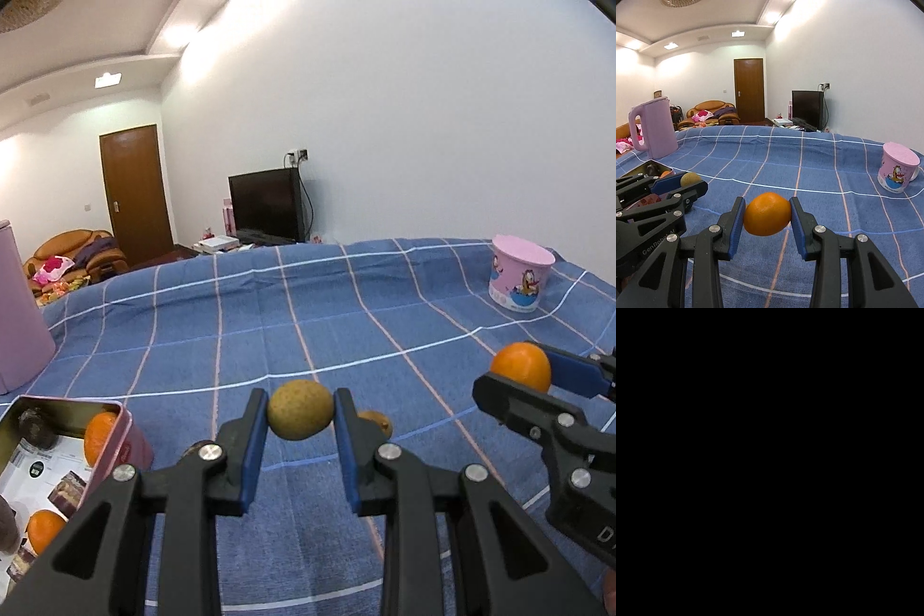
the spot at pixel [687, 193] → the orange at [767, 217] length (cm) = 9
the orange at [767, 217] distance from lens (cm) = 10
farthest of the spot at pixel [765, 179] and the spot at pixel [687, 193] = spot at pixel [765, 179]
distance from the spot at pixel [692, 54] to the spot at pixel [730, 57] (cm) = 119
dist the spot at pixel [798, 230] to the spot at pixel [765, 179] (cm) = 22
